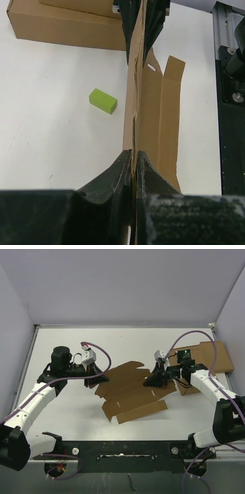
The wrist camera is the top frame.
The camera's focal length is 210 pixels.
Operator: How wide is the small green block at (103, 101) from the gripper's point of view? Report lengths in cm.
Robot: 3.3 cm
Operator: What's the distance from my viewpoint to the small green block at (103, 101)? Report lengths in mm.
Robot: 405 mm
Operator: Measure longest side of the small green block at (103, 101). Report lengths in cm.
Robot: 5.5 cm
